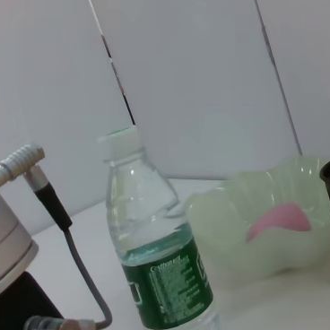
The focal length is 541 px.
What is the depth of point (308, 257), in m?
0.47
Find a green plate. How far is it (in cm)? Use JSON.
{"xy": [215, 214], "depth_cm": 60.0}
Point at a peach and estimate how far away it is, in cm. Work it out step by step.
Position in the image: (280, 219)
Edges: (253, 224), (306, 215)
Size in pixels = sqrt((306 - 253)**2 + (224 - 215)**2) = 54 px
True size ~ 5.1 cm
Distance = focal length * true size / size in pixels = 541 * 5.1 / 54 = 51.1 cm
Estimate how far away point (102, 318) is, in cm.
52.1
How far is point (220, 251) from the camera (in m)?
0.47
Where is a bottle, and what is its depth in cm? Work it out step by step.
Position in the image: (154, 250)
Edges: (116, 254), (191, 227)
Size in pixels = sqrt((191 - 116)**2 + (254 - 227)**2) = 80 px
True size ~ 5.9 cm
Distance = focal length * true size / size in pixels = 541 * 5.9 / 80 = 39.9 cm
